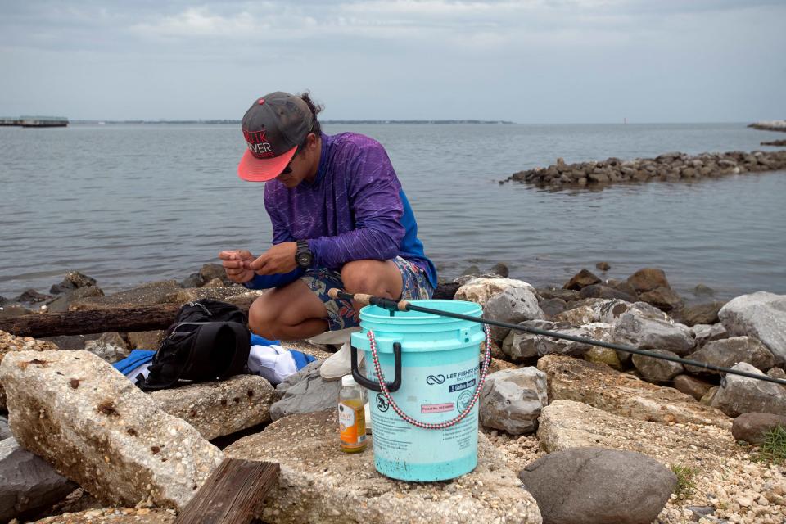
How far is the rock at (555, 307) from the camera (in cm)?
833.6
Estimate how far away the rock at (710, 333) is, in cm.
618.4
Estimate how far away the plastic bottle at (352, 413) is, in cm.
320.5
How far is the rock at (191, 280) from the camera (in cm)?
1066.4
